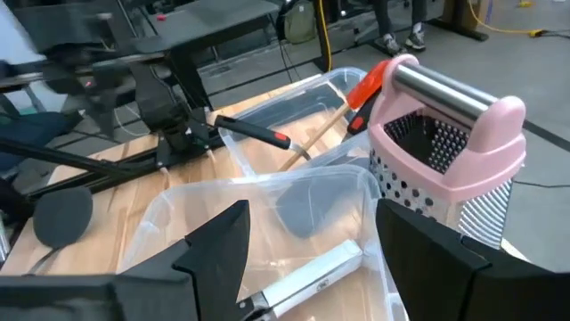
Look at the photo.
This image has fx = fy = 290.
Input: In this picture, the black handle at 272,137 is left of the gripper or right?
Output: left
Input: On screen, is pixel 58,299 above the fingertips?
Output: no
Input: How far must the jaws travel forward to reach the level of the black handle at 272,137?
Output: 13.3 inches
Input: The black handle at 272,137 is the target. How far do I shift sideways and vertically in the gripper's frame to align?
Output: left 1.5 inches, down 2.8 inches
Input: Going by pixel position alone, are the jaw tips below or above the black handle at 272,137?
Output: below
